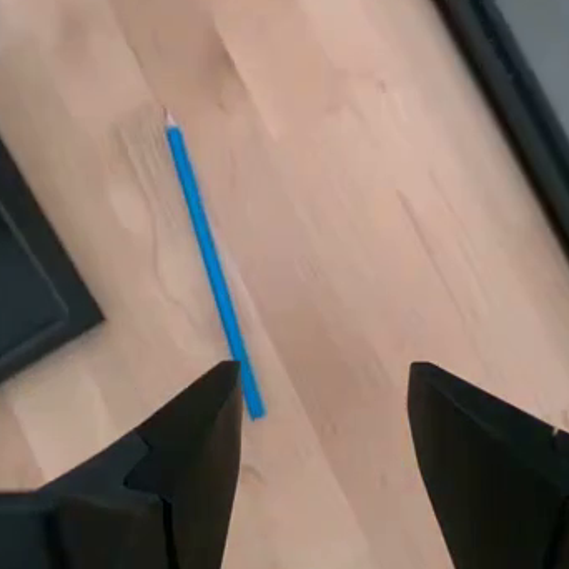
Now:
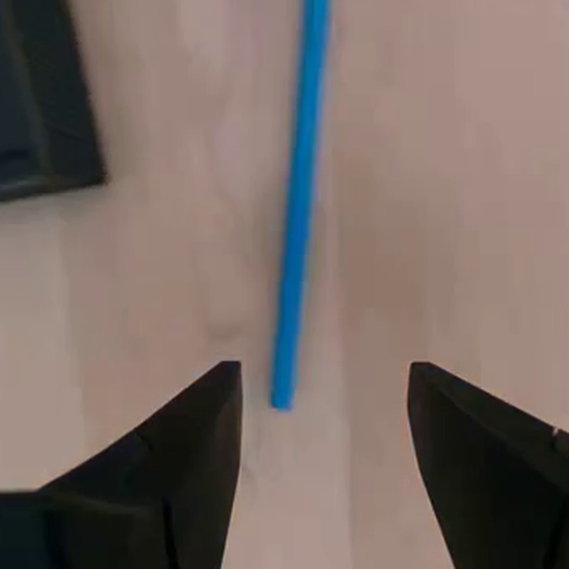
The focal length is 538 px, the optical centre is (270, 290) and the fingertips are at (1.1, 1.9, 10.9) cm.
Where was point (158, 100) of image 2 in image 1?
[119, 261]
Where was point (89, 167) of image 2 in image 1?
[91, 312]
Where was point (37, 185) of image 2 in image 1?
[66, 328]
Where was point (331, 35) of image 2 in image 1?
[203, 198]
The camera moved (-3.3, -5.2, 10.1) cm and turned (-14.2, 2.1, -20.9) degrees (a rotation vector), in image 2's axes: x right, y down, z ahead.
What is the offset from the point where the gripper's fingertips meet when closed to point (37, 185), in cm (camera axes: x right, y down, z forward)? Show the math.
In image 1: (66, 328)
Lens distortion: small
Corrected for the turn = (66, 328) rotated by (14.2, -2.1, 20.9) degrees = (61, 113)
Parallax in y = 113 - 185 = -72 px
Pixels from centre = 113 - 290 = -177 px
Depth = (focal length * move down - pixels from centre * move ahead) / parallax = (538 * (-5.2) - (-177) * 10.1) / (-72) = (-2797.6 - (-1787.7)) / (-72) = -1009.9 / (-72) = 14.0 cm
Right of the camera = (x - centre x) * depth / focal length = (37 - 270) * 14.0 / 538 = -6.1 cm
Down from the camera = (y - centre y) * depth / focal length = (185 - 290) * 14.0 / 538 = -2.7 cm
From the fingertips = (right, down, depth) - fingertips = (-6.1, -2.7, 14.0) - (1.1, 1.9, 10.9) = (-7.2, -4.6, 3.1) cm
Between the fingers? no
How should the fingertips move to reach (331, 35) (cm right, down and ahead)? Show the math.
In image 1: (203, 198)
Lens distortion: small
Corrected for the turn = (203, 198) rotated by (14.2, -2.1, 20.9) degrees = (243, 30)
Parallax in x = 243 - 331 = -88 px
Pixels from centre = 243 - 270 = -27 px
Depth = (focal length * move right - pixels from centre * move ahead) / parallax = (538 * (-3.3) - (-27) * 10.1) / (-88) = (-1775.4 - (-272.7)) / (-88) = -1502.7 / (-88) = 17.1 cm
Right of the camera = (x - centre x) * depth / focal length = (331 - 270) * 17.1 / 538 = 1.9 cm
Down from the camera = (y - centre y) * depth / focal length = (35 - 290) * 17.1 / 538 = -8.1 cm
From the fingertips = (right, down, depth) - fingertips = (1.9, -8.1, 17.1) - (1.1, 1.9, 10.9) = (0.8, -10.0, 6.2) cm
Between the fingers? no
